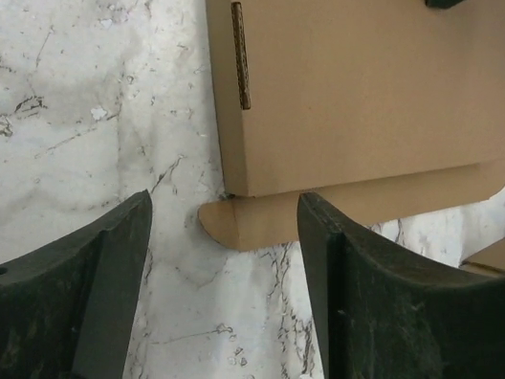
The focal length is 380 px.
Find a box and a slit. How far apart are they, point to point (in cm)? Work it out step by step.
Box: pixel (355, 89), depth ≈ 19.4 cm
Slit: pixel (235, 7), depth ≈ 17.0 cm
Offset in the image plane ≈ 7.0 cm
Depth offset = 19.4 - 17.0 = 2.4 cm
Straight-line distance = sqrt(offset in the image plane^2 + depth offset^2) = sqrt(7.0^2 + 2.4^2) = 7.4 cm
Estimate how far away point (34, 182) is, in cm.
17.1
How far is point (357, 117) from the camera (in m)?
0.195
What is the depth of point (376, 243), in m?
0.092
